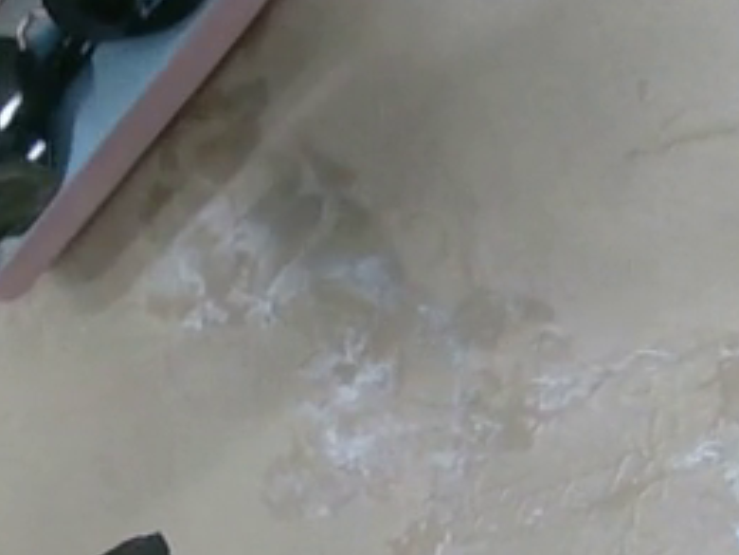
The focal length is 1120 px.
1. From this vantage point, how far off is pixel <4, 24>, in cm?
40.5 cm
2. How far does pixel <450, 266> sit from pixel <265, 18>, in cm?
10.2 cm
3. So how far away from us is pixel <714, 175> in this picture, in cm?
30.7 cm
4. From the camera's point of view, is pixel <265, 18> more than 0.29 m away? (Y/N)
Y
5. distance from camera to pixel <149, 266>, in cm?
40.8 cm
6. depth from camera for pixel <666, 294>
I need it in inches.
12.4 in
